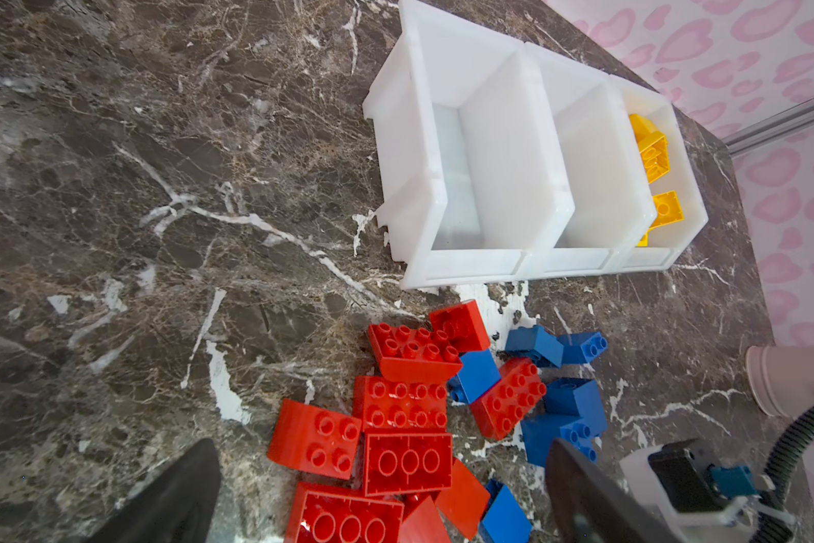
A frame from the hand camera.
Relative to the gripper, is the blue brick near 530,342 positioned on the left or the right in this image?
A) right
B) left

A)

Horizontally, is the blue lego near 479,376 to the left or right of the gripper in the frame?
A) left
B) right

B)

